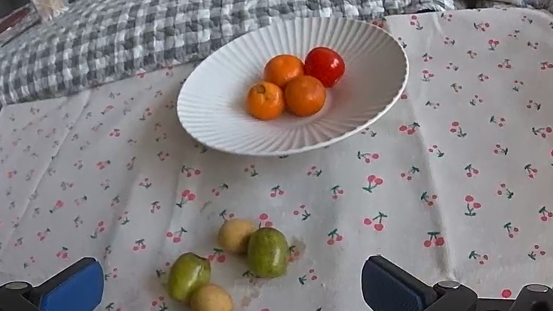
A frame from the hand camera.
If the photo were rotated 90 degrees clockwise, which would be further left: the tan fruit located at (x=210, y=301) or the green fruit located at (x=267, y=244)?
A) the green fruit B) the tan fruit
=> B)
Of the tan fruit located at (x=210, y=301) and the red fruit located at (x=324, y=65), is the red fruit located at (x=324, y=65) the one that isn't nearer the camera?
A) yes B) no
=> A)
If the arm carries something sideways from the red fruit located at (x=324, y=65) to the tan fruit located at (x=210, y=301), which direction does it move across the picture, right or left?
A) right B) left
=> B)
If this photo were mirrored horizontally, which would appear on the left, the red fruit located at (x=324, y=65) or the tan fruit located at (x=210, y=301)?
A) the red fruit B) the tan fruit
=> A)
